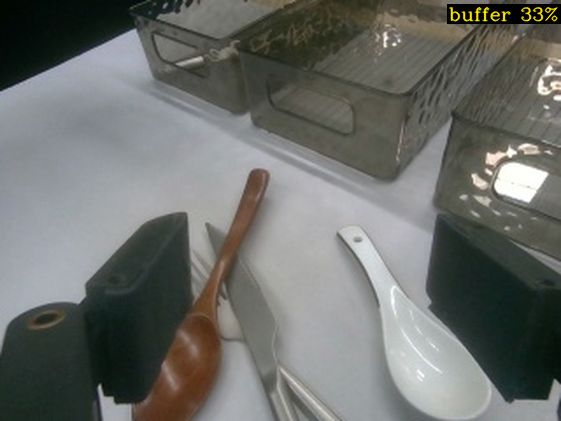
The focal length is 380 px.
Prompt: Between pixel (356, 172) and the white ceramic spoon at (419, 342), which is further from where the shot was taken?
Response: Pixel (356, 172).

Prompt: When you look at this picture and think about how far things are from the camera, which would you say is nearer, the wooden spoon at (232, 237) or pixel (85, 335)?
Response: Pixel (85, 335).

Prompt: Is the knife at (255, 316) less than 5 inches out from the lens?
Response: No.

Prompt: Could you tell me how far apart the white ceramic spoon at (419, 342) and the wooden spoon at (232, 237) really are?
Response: Around 5.0 inches.

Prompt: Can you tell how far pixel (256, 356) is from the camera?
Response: Around 8.1 inches.

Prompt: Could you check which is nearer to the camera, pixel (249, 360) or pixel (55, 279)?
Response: Pixel (249, 360).

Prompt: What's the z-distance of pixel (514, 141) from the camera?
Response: Around 8.1 inches.

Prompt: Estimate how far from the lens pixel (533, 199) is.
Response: Around 10.5 inches.

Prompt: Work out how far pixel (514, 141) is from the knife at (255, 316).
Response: Around 6.8 inches.

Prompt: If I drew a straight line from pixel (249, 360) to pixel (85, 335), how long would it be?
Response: Around 6.5 inches.

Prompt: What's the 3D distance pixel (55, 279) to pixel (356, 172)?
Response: Around 9.4 inches.

